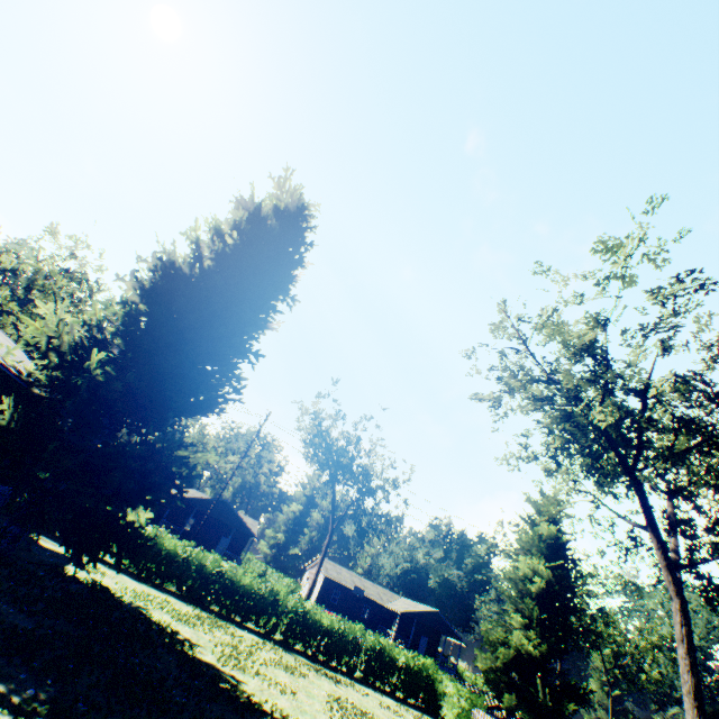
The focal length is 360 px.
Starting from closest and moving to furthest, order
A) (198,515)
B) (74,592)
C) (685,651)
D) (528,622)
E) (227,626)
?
(74,592)
(685,651)
(227,626)
(528,622)
(198,515)

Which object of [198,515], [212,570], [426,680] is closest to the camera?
[212,570]

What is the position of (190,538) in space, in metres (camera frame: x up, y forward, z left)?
(-21.99, 44.12, 20.75)

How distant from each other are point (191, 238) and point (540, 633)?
31447 mm

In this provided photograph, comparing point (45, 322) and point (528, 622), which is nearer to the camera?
point (45, 322)

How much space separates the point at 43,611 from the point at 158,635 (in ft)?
11.8

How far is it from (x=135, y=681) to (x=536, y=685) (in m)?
26.3

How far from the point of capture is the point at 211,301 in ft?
50.6

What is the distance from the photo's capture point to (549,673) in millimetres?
23938

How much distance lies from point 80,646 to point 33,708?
3.11 metres

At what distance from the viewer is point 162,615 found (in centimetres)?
1349

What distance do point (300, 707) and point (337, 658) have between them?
33.5ft

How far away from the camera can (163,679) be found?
8.45 metres

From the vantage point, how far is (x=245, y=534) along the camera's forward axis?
4647cm

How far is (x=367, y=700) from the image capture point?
16.0m

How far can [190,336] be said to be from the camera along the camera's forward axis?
45.2 ft

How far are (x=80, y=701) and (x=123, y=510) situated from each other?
9.81 metres

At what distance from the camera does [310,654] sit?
19.8 metres

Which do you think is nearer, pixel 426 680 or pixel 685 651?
pixel 685 651

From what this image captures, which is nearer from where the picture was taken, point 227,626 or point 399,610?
point 227,626

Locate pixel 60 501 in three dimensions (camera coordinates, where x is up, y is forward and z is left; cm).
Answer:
(-488, 1234, 1027)

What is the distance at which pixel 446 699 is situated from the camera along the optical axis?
1991cm

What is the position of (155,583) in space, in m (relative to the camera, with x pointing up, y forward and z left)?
(-11.10, 17.80, 10.09)
